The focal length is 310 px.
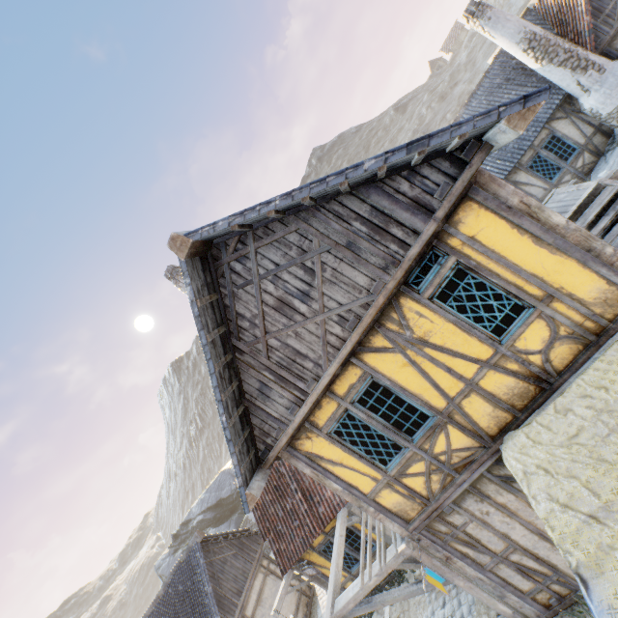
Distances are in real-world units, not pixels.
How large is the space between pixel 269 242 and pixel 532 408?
4.82m

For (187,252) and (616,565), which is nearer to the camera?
(616,565)

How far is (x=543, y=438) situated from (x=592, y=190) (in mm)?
5822

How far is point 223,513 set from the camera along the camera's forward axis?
96.6 ft

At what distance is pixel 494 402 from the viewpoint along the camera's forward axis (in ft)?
16.1

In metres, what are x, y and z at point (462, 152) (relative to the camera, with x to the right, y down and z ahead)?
(1.97, -2.02, 3.98)

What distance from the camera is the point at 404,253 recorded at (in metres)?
4.42

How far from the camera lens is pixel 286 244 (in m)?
4.73

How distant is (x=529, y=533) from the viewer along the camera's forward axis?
17.8ft

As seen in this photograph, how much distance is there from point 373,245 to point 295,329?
5.88 feet

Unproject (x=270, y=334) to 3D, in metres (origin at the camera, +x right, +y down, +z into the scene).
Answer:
(-0.63, 0.42, 5.12)

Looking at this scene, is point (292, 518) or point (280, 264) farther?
point (292, 518)

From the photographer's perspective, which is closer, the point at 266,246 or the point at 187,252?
the point at 187,252

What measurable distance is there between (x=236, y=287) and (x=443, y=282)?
10.7 ft

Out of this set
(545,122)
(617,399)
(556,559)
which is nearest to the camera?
(617,399)

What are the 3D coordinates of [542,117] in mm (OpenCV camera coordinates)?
(9575, -7870, 12688)

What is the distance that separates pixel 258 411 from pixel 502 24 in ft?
52.8

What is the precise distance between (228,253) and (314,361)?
7.35ft

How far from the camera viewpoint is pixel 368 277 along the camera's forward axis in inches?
181

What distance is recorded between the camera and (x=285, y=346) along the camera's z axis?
516 cm

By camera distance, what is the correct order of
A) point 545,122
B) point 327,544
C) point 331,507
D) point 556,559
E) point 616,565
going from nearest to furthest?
point 616,565
point 556,559
point 331,507
point 327,544
point 545,122

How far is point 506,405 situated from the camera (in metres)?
4.88

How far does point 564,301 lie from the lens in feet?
14.3
